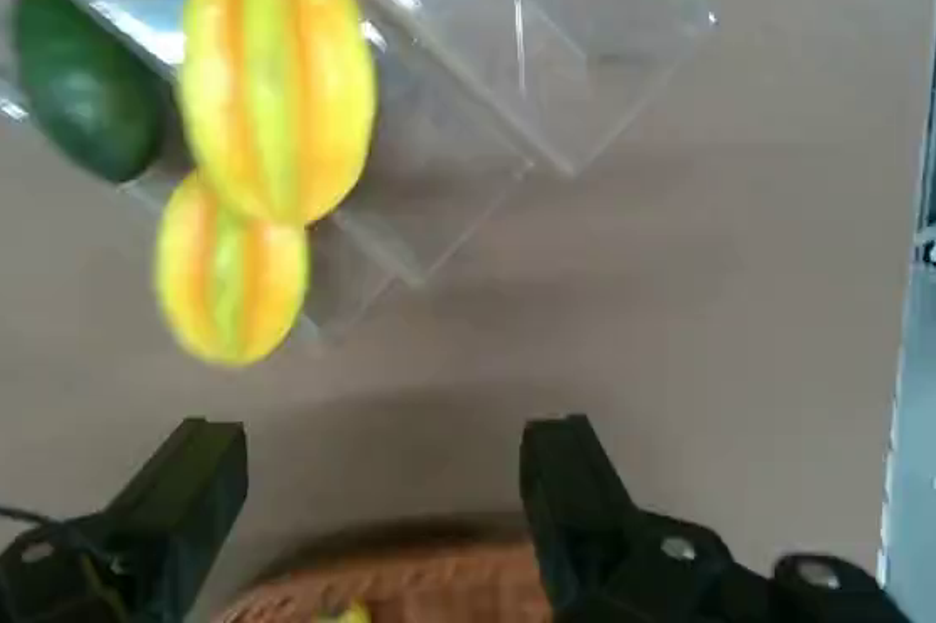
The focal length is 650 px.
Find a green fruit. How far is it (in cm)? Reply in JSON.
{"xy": [94, 94], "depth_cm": 28.4}
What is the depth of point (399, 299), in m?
0.401
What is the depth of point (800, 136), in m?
0.395
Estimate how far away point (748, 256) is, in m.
0.409
